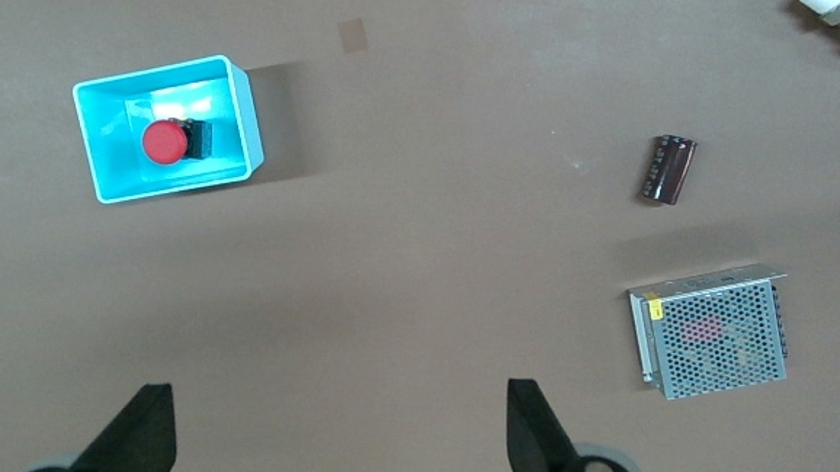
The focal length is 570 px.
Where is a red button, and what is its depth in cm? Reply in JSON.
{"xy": [163, 138], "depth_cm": 48.2}
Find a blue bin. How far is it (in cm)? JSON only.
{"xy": [205, 89], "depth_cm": 55.6}
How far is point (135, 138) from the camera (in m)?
0.566
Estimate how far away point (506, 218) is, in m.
0.550
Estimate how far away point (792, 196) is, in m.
0.529
